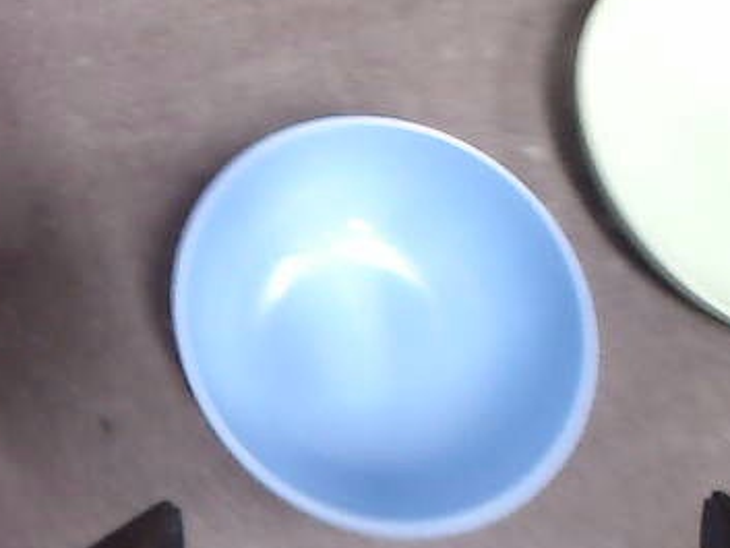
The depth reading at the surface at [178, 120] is 36.1 cm.
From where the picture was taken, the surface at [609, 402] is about 36.5 cm away.
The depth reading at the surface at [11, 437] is 30.4 cm.
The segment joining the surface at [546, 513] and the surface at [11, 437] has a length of 18.5 cm.
